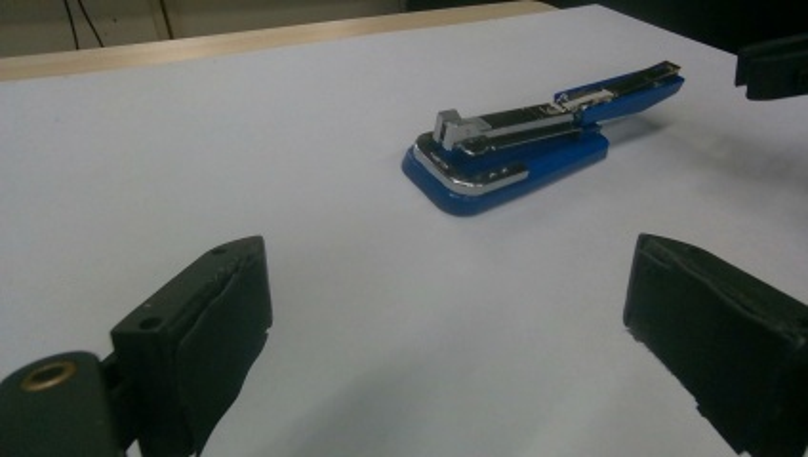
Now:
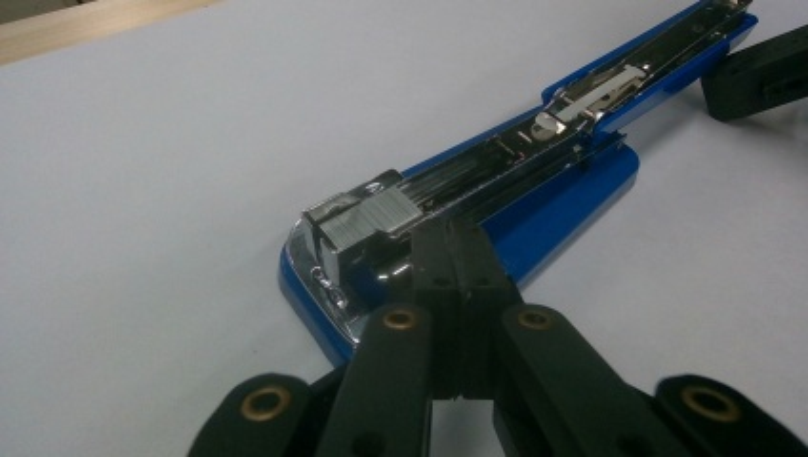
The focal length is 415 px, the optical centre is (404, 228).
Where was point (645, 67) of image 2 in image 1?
[613, 91]
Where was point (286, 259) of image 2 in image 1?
[411, 153]
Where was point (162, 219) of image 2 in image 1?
[330, 135]
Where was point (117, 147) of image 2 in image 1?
[296, 99]
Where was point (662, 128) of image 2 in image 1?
[627, 136]
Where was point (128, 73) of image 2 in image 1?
[295, 65]
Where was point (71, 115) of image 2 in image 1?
[266, 81]
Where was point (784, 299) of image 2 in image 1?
[683, 217]
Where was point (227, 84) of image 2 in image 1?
[357, 79]
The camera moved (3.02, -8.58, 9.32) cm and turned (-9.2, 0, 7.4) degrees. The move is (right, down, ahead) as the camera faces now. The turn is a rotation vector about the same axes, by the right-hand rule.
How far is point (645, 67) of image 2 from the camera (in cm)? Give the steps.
Same point in image 1: (613, 91)
Lens distortion: small
With the camera's turn undone = (613, 91) rotated by (9.2, 0, -7.4) degrees = (604, -16)
Disparity in y = -16 − 67 = -83 px
Pixels from centre = -16 − 228 = -244 px
Depth = (focal length × move down − pixels from centre × move ahead) ÷ disparity = (415 × (-8.58) − (-244) × 9.32) ÷ (-83) = (-3560.7 − (-2274.08)) ÷ (-83) = -1286.62 ÷ (-83) = 15.5 cm
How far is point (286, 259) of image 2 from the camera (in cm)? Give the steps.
Same point in image 1: (411, 153)
Lens distortion: small
With the camera's turn undone = (411, 153) rotated by (9.2, 0, -7.4) degrees = (397, 81)
Disparity in y = 81 − 259 = -178 px
Pixels from centre = 81 − 228 = -147 px
Depth = (focal length × move down − pixels from centre × move ahead) ÷ disparity = (415 × (-8.58) − (-147) × 9.32) ÷ (-178) = (-3560.7 − (-1370.04)) ÷ (-178) = -2190.66 ÷ (-178) = 12.3 cm
